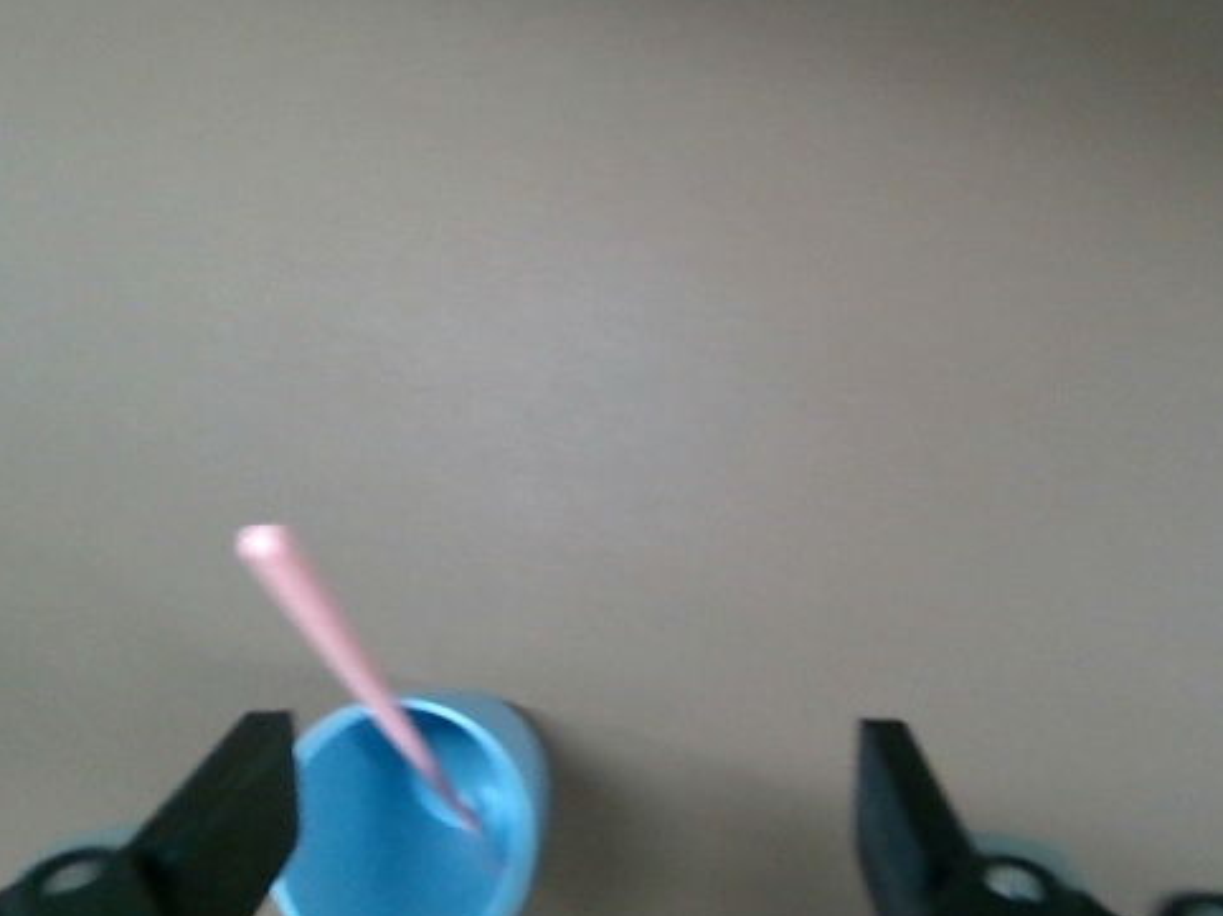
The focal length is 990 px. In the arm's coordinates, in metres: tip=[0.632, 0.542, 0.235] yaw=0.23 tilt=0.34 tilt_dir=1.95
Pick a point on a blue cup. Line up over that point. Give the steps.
Blue cup: pixel (399, 896)
Going straight down, the gripper lands at: (651, 660)
Offset right in the image ≈ -0.083 m
Offset up in the image ≈ -0.073 m
Image right, in the arm's axes = (cos(yaw), sin(yaw)) = (cos(0.23), sin(0.23)) = (0.974, 0.228)
Image up, in the arm's axes = (-sin(yaw), cos(yaw)) = (-0.228, 0.974)
Move = offset right × image right + offset up × image up = -0.083 × (0.974, 0.228) + (-0.073) × (-0.228, 0.974) = (-0.064, -0.090) m
Goal = tip + move = (0.632, 0.542) + (-0.064, -0.090) = (0.568, 0.452) m
Length of the move = √((-0.064)² + (-0.090)²) = 0.110 m
Lined up before the move (within 0.02 m)? 0.110 ≥ 0.02, so no
